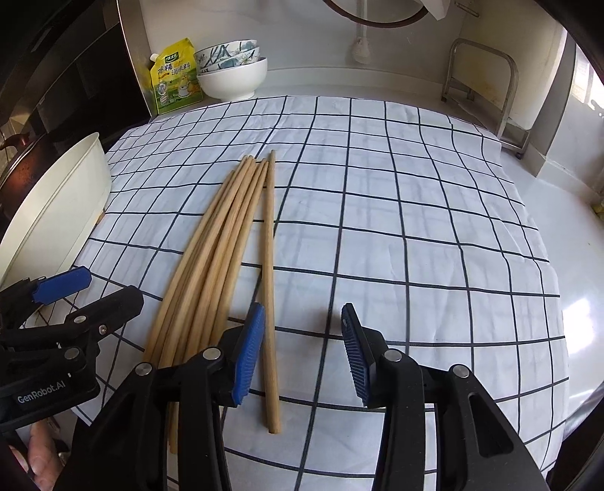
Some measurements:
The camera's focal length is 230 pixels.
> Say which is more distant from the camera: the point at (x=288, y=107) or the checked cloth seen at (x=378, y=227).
The point at (x=288, y=107)
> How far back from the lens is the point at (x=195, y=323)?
12.1 centimeters
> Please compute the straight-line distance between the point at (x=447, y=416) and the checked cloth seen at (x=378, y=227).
13.4 centimeters
